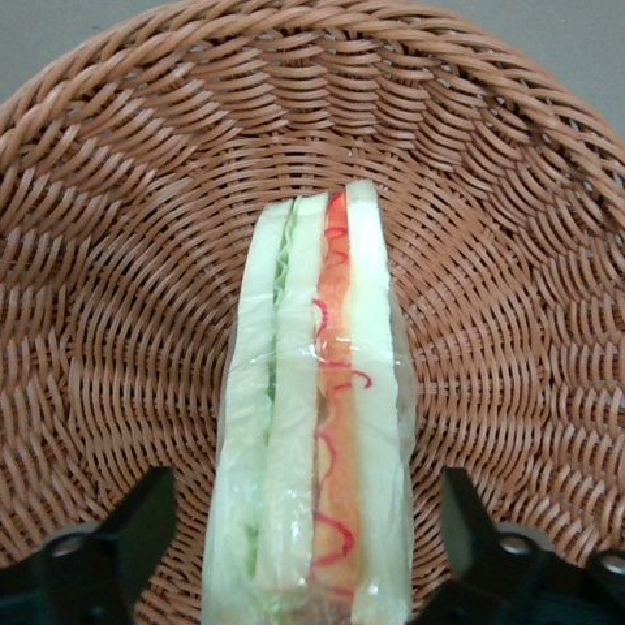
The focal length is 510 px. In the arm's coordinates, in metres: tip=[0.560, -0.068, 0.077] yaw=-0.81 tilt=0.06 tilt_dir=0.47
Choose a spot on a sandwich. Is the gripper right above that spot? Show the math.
Sandwich: at (318, 430)
Going straight down, the gripper lands at: (312, 480)
Error right in the image ≈ 0.004 m
Error up in the image ≈ 0.027 m
Image right, in the arm's axes = (cos(yaw), sin(yaw)) = (cos(-0.81), sin(-0.81)) = (0.689, -0.724)
Image up, in the arm's axes = (-sin(yaw), cos(yaw)) = (0.724, 0.689)
Move = error right × image right + error up × image up = 0.004 × (0.689, -0.724) + 0.027 × (0.724, 0.689) = (0.022, 0.016) m
Target = tip + move = (0.560, -0.068) + (0.022, 0.016) = (0.582, -0.052) m
Length of the move = √(0.022² + 0.016²) = 0.027 m
Lined up (within 0.02 m)? 0.027 ≥ 0.02, so no
